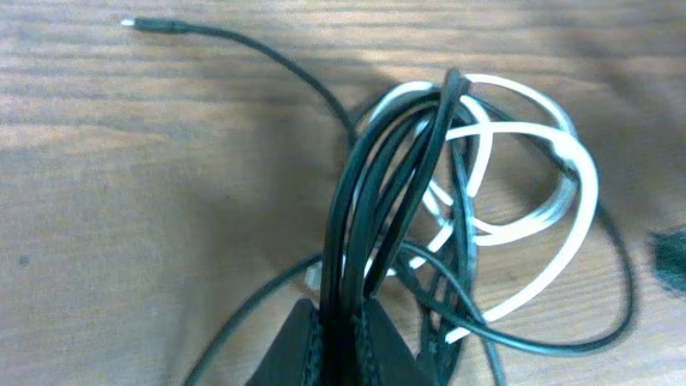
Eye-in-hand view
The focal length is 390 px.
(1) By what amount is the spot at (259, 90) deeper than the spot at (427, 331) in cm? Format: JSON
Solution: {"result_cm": 3}
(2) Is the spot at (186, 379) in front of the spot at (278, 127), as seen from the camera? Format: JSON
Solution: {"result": true}
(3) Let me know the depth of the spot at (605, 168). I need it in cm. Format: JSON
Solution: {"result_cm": 25}
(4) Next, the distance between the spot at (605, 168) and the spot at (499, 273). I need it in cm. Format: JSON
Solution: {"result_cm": 11}
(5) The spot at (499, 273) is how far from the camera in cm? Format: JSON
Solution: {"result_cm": 21}
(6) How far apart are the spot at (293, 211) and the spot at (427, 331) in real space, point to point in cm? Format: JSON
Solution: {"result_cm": 9}
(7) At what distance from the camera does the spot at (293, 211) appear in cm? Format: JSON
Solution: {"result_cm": 20}
